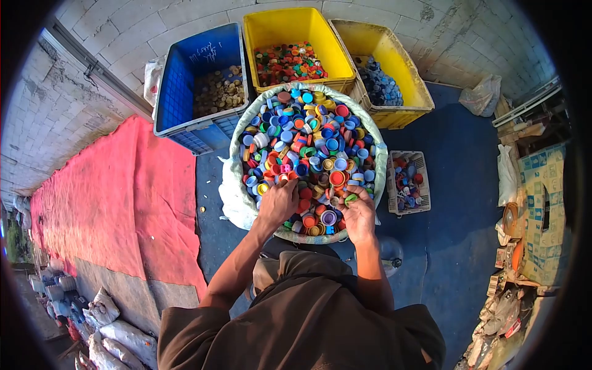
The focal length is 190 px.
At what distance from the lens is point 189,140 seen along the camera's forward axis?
75.0cm

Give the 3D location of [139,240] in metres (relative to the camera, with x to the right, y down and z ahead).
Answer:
(-1.442, 0.519, 1.335)

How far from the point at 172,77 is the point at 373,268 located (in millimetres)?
1124

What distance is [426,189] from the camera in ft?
4.04

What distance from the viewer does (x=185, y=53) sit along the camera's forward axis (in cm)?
77.5

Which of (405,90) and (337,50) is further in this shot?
(405,90)

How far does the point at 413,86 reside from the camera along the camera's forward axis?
0.76 meters

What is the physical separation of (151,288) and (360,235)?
205.1 centimetres

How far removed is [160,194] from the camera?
53.41 inches

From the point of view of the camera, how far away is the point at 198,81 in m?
0.98

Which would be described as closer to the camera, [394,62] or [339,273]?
[339,273]

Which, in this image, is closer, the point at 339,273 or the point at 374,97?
the point at 339,273

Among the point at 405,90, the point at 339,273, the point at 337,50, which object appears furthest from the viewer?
the point at 405,90

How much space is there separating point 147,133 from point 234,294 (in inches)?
70.44

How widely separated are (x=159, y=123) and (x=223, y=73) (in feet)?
1.99

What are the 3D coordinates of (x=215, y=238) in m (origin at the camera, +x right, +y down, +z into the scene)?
(-0.579, 0.407, 1.359)

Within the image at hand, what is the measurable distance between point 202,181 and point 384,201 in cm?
143.5

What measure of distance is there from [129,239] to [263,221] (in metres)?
1.91

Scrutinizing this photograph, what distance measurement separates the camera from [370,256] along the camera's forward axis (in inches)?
14.38

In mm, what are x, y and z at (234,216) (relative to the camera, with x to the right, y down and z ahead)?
(-272, 149, 895)

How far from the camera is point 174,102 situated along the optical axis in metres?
0.74

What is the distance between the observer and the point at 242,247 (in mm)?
382

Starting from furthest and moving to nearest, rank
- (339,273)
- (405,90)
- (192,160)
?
(192,160)
(405,90)
(339,273)
